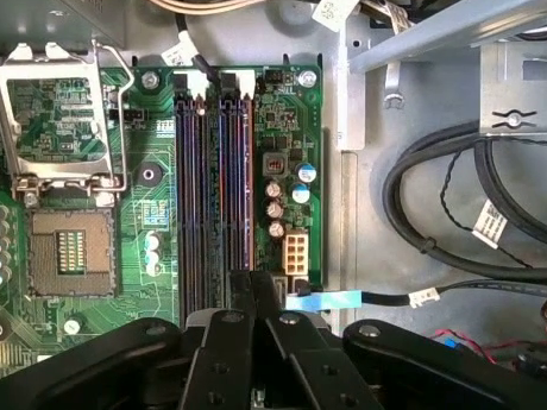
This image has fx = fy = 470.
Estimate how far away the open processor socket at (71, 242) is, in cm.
22.1
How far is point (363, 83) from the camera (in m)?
0.220
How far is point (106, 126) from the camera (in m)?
0.199
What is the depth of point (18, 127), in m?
0.205
